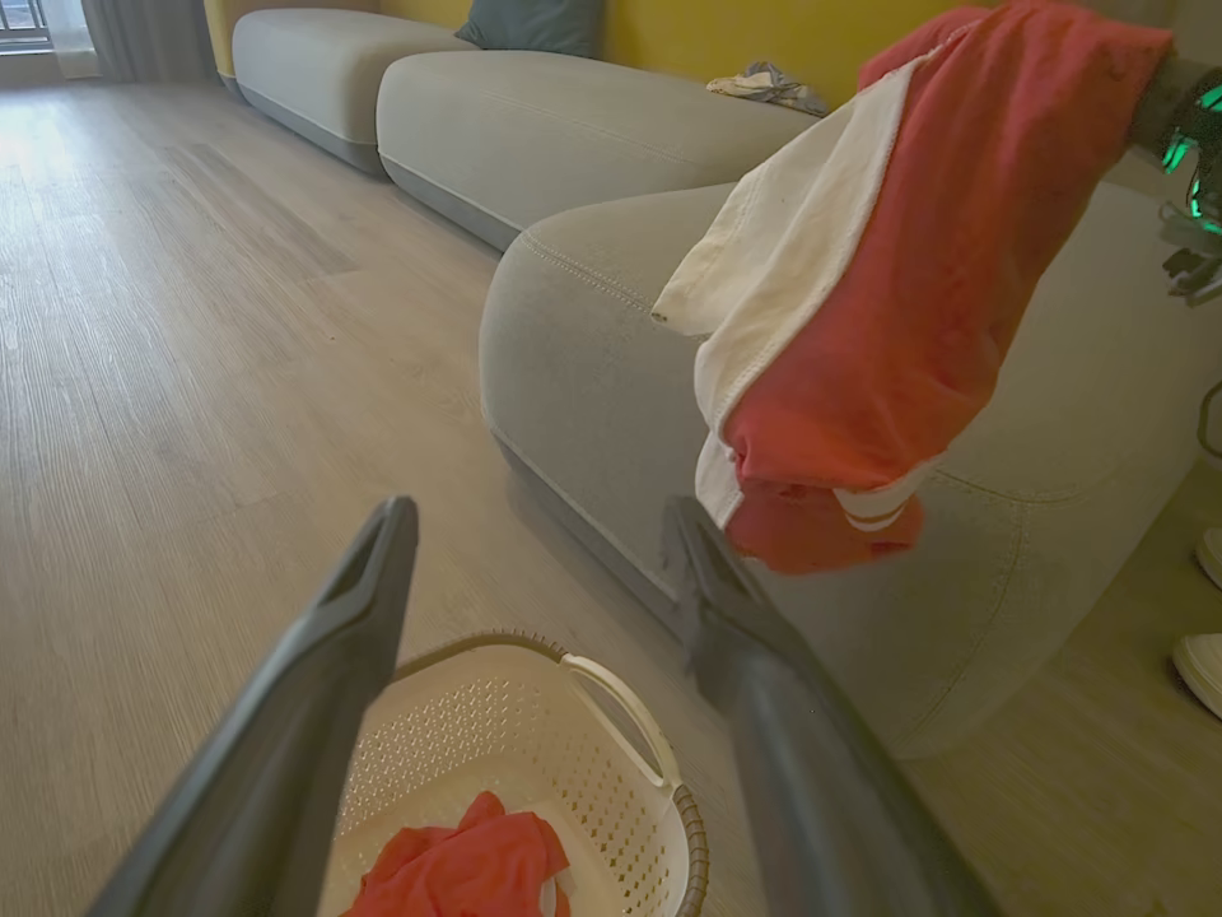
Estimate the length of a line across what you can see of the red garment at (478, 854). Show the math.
Physical size ≈ 13.1 cm
Opposite edges: (381, 854), (564, 854)
Size in the image = 564 - 381 = 183 px
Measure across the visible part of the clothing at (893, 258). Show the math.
Physical size ≈ 12.0 cm
Opposite edges: (744, 178), (1016, 325)
Size in the image = √((1016 - 744)² + (325 - 178)²) = 309 px
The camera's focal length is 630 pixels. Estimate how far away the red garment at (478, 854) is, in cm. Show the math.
Distance = focal length × physical size / size in the image = 630 × 13.1 / 183 = 45.1 cm
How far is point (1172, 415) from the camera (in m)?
0.451
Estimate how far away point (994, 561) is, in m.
0.354
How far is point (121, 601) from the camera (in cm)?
63.5
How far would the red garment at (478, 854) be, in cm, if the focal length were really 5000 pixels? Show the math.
Distance = focal length × physical size / size in the image = 5000 × 13.1 / 183 = 357.9 cm
